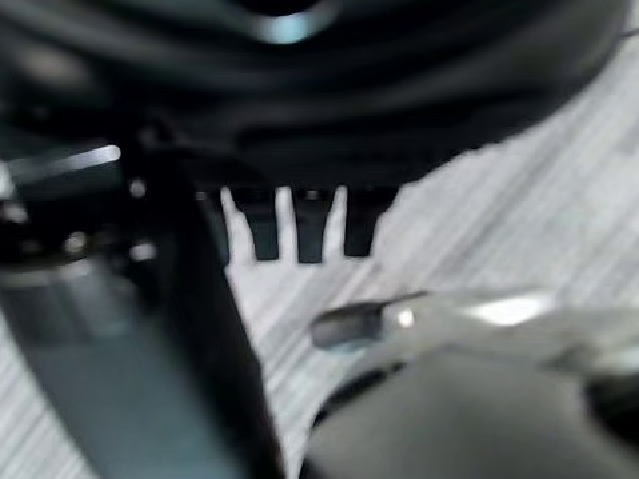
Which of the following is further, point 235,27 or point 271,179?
point 271,179

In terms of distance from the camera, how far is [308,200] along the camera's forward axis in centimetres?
14.0

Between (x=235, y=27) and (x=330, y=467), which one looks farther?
(x=330, y=467)

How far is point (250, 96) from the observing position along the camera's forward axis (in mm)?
45

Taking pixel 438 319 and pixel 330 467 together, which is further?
pixel 438 319

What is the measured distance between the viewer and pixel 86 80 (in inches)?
1.66

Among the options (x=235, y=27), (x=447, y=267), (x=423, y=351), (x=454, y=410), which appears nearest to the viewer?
(x=235, y=27)

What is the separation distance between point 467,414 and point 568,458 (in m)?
0.02

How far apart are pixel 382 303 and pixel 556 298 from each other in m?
0.23

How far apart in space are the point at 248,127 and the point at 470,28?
0.03 meters

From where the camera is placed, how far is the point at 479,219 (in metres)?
0.56

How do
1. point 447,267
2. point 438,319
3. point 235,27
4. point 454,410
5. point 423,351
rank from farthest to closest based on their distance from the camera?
1. point 447,267
2. point 438,319
3. point 423,351
4. point 454,410
5. point 235,27

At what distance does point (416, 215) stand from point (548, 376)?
1.696ft

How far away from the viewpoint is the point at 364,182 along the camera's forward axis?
2.73 inches

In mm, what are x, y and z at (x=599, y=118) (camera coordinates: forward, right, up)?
(565, 365, 156)

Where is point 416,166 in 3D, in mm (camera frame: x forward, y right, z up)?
(67, 15, 12)

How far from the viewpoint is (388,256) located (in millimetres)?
562

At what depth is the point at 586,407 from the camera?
51 millimetres

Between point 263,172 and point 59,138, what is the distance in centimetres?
2.6

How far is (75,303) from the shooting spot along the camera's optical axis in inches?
1.64

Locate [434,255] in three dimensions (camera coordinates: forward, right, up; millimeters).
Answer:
(560, 156, -23)

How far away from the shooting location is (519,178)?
0.56 meters

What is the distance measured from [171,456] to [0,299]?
34 millimetres
